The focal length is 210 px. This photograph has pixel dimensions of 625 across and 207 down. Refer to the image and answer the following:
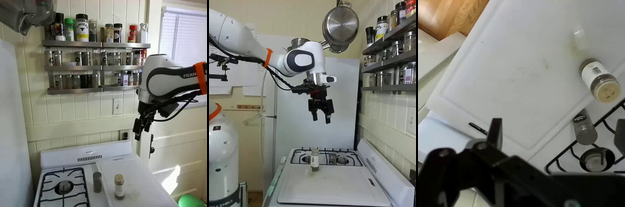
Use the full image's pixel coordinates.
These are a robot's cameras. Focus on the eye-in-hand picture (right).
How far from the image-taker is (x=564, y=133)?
1.829 feet

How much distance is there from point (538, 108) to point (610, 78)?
0.595 ft

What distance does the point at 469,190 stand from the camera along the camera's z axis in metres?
0.54

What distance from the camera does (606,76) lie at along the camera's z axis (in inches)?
13.38

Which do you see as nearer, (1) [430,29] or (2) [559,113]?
(2) [559,113]

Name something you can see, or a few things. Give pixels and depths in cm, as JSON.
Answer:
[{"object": "metal lid", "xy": [587, 135], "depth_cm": 44.6}, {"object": "white cover board", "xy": [516, 66], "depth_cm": 42.9}]

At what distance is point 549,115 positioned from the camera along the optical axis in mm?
486

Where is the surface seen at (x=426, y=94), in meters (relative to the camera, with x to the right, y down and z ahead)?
(-0.343, -0.032, 0.756)

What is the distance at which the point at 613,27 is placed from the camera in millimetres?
387

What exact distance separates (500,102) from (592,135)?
21.0cm

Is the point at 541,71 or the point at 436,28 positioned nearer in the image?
the point at 541,71

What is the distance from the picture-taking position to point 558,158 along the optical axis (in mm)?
603

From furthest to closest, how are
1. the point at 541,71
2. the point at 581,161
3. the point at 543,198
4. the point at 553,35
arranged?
the point at 581,161, the point at 541,71, the point at 553,35, the point at 543,198

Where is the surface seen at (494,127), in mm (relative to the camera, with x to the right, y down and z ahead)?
(-18, 16, 139)

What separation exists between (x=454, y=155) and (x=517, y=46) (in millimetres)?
334

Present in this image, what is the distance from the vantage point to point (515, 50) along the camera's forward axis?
1.356ft

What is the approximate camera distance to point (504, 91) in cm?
45.8
